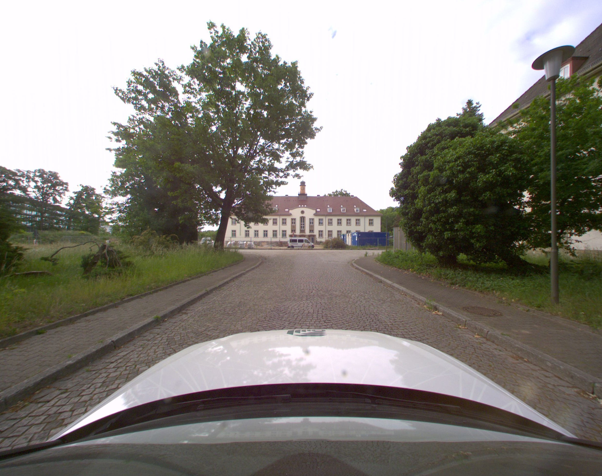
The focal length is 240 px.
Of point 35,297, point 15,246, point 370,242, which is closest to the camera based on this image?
point 35,297

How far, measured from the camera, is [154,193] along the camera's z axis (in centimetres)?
2507

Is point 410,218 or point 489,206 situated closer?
point 489,206

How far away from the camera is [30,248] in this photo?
958cm

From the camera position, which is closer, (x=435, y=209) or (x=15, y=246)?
(x=435, y=209)

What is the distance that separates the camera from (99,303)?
16.8 ft

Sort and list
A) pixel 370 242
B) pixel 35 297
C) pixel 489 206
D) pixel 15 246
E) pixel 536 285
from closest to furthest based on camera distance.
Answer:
pixel 35 297 → pixel 536 285 → pixel 489 206 → pixel 15 246 → pixel 370 242

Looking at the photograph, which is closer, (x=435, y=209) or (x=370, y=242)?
(x=435, y=209)

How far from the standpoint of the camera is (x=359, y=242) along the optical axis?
44.3 metres

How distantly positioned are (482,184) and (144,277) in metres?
11.1

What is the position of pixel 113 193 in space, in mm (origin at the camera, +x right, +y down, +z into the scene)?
(-20456, -4805, 26035)

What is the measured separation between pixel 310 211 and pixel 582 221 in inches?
2665

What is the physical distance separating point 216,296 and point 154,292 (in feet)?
5.55

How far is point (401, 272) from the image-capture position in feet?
36.2

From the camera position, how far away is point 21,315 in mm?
4112

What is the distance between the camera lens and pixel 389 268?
12413 millimetres

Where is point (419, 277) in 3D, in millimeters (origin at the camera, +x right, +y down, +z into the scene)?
(4798, 1578, 9485)

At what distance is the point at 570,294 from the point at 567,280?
1.45ft

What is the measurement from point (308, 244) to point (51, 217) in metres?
93.0

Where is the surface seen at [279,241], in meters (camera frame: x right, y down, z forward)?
(-6.92, 1.17, 75.38)

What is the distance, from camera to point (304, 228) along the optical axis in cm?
7563

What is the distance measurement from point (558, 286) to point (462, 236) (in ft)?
9.02

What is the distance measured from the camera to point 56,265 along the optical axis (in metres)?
9.83
